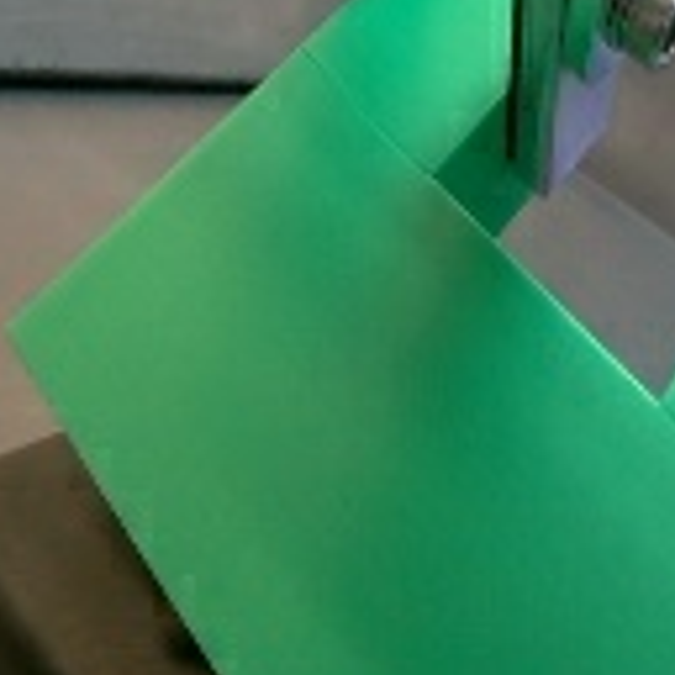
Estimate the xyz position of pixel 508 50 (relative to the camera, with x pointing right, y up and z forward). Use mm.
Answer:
(28, 35, 129)

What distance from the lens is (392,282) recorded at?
0.115 meters

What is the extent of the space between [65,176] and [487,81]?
0.198 m

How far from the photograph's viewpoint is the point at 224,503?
0.107 metres

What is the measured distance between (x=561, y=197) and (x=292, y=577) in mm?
427

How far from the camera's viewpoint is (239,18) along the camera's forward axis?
0.413 m

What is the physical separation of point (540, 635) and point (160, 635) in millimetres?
87

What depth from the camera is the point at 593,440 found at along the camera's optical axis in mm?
103

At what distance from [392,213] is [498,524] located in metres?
0.037

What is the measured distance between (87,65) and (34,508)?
201 mm

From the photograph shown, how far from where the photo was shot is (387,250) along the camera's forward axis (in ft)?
0.383

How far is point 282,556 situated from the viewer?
0.341ft

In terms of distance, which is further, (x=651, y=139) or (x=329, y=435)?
(x=651, y=139)

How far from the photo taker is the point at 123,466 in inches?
4.35

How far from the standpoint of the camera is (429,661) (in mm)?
97

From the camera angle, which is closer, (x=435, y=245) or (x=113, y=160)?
(x=435, y=245)

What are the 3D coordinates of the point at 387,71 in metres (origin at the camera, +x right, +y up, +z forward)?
(0.008, 0.032, 0.129)

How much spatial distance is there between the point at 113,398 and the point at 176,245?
0.061ft

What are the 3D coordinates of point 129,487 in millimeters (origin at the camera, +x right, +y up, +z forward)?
(-26, -14, 109)

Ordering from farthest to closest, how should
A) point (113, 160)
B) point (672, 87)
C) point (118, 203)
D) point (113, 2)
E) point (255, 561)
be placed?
point (672, 87) > point (113, 2) > point (113, 160) > point (118, 203) > point (255, 561)

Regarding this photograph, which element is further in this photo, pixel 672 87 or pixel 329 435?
pixel 672 87

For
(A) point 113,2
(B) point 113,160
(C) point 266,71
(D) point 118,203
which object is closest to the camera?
(D) point 118,203

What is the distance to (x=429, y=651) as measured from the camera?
9.8cm
